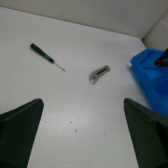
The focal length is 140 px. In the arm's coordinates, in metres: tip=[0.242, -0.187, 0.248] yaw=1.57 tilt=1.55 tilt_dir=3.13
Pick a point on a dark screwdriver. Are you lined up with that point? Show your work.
Dark screwdriver: at (43, 52)
Going straight down, the gripper lands at: (46, 149)
Error right in the image ≈ -0.067 m
Error up in the image ≈ 0.301 m
Image right, in the arm's axes = (cos(yaw), sin(yaw)) = (cos(1.57), sin(1.57)) = (0.001, 1.000)
Image up, in the arm's axes = (-sin(yaw), cos(yaw)) = (-1.000, 0.001)
Move = error right × image right + error up × image up = -0.067 × (0.001, 1.000) + 0.301 × (-1.000, 0.001) = (-0.301, -0.067) m
Target = tip + move = (0.242, -0.187) + (-0.301, -0.067) = (-0.059, -0.254) m
Distance to move = √((-0.301)² + (-0.067)²) = 0.308 m
Lined up (within 0.02 m)? 0.308 ≥ 0.02, so no
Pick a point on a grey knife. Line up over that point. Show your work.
Grey knife: at (100, 73)
Going straight down, the gripper lands at: (46, 149)
Error right in the image ≈ 0.154 m
Error up in the image ≈ 0.287 m
Image right, in the arm's axes = (cos(yaw), sin(yaw)) = (cos(1.57), sin(1.57)) = (0.001, 1.000)
Image up, in the arm's axes = (-sin(yaw), cos(yaw)) = (-1.000, 0.001)
Move = error right × image right + error up × image up = 0.154 × (0.001, 1.000) + 0.287 × (-1.000, 0.001) = (-0.287, 0.154) m
Target = tip + move = (0.242, -0.187) + (-0.287, 0.154) = (-0.045, -0.033) m
Distance to move = √((-0.287)² + 0.154²) = 0.326 m
Lined up before the move (within 0.02 m)? 0.326 ≥ 0.02, so no
